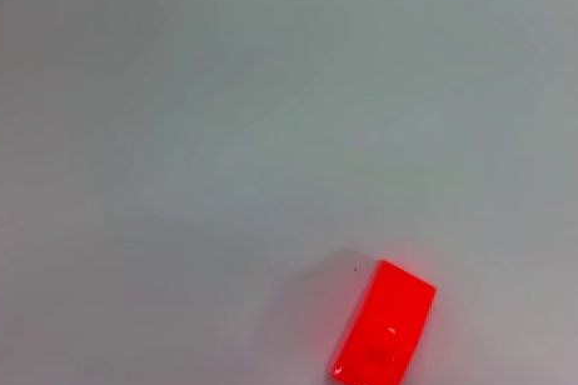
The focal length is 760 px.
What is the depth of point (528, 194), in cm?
20.4
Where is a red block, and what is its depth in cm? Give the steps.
Pixel: (384, 329)
Edge pixels: (352, 318), (415, 348)
Apparent size = √((415 - 352)² + (348 - 318)²) = 70 px
True size ≈ 1.6 cm
Distance from the camera = focal length × true size / apparent size = 760 × 1.6 / 70 = 17.4 cm
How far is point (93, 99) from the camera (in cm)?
21.0
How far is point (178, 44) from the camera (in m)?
0.21
